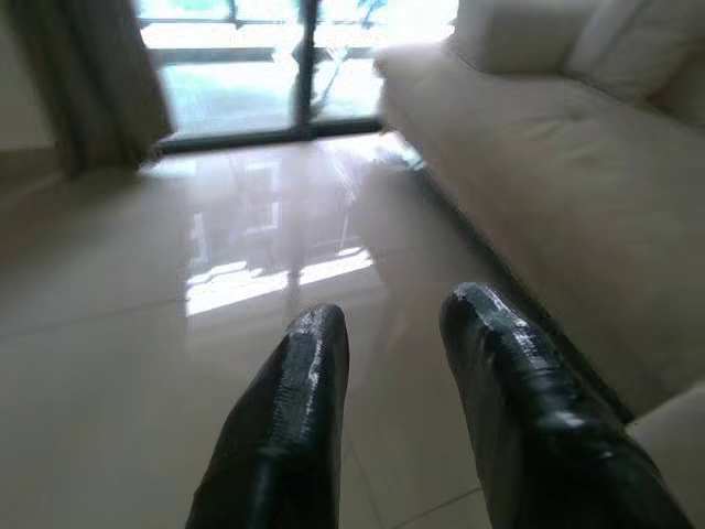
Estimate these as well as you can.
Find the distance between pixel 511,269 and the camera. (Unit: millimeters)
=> about 978 mm
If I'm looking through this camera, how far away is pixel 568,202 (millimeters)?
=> about 860 mm
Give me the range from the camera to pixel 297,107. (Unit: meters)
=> about 1.429 m
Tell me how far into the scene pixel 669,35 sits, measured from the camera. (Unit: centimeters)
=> about 104.5 cm
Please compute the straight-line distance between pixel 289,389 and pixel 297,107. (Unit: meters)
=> about 1.474 m
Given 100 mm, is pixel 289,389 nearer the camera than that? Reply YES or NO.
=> YES
